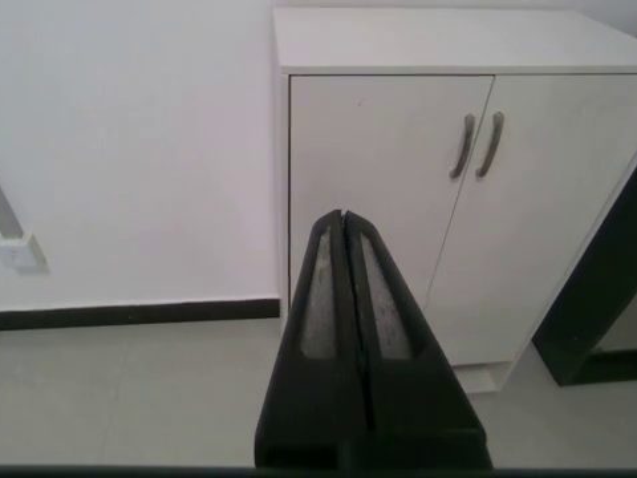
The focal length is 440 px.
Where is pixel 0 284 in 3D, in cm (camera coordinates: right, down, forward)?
(-87.3, 12.6, 115.1)

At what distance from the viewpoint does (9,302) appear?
119.8cm

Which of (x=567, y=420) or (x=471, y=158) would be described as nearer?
(x=471, y=158)

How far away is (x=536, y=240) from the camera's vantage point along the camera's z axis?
819 millimetres

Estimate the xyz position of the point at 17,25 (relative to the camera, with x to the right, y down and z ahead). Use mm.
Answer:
(-548, -388, 769)

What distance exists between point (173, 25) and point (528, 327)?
38.67 inches

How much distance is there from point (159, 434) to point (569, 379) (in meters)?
1.093

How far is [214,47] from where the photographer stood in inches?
32.54

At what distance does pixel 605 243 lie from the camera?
1.023 metres

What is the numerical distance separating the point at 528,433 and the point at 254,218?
35.45 inches

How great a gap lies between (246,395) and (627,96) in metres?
1.033

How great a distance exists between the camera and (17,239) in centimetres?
103.7

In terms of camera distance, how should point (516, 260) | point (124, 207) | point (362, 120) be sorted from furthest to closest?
point (124, 207) > point (516, 260) > point (362, 120)

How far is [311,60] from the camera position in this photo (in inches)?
22.10

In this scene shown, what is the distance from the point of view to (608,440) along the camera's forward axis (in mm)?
1119

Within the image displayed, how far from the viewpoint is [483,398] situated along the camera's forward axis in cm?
117.0

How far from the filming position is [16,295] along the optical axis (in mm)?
1182

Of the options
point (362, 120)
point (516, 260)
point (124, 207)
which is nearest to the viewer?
point (362, 120)

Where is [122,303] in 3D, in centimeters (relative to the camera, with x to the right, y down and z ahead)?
(-57.3, 18.7, 124.1)

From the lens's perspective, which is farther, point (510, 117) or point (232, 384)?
point (232, 384)

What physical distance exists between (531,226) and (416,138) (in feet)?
1.030

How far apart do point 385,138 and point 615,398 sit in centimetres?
108.9
